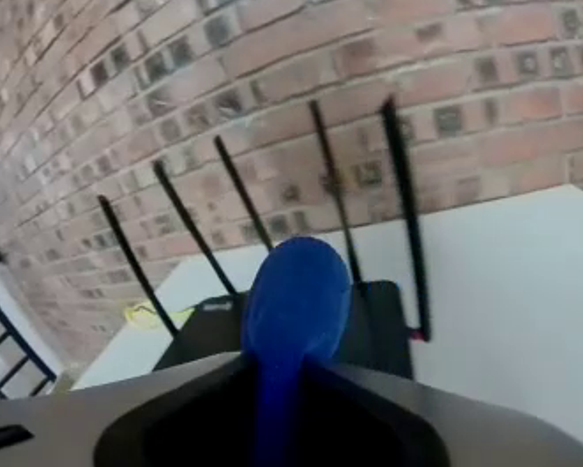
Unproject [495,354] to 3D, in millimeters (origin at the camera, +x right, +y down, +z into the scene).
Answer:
(184, 110, 199)

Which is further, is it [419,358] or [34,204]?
[34,204]

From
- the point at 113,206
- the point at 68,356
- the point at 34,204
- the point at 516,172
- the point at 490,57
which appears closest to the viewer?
the point at 490,57

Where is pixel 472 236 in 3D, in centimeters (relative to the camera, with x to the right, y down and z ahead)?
(26.3, 0.6, 35.0)

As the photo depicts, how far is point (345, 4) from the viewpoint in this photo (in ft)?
1.048

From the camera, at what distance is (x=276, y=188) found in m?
0.490

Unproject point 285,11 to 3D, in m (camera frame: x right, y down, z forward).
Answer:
(-0.007, -0.344, 0.340)

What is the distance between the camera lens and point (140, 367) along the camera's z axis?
1.063ft

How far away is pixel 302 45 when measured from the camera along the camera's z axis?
0.362m

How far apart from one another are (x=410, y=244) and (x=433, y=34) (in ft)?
1.143

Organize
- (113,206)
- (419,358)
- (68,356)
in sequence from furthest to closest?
(68,356), (113,206), (419,358)

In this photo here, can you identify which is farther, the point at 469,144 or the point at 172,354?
the point at 469,144

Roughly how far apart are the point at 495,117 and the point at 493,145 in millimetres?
46

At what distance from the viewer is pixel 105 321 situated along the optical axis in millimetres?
926

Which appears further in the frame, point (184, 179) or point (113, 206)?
point (113, 206)

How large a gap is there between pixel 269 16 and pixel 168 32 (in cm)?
19.4

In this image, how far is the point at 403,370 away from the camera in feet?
0.586

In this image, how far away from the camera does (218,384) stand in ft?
0.274

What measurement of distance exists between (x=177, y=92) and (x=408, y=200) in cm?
46.0

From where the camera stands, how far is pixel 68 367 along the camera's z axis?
3.873ft

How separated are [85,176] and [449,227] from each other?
2.715ft

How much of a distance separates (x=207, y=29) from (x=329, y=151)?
349mm

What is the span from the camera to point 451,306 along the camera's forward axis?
0.266 metres
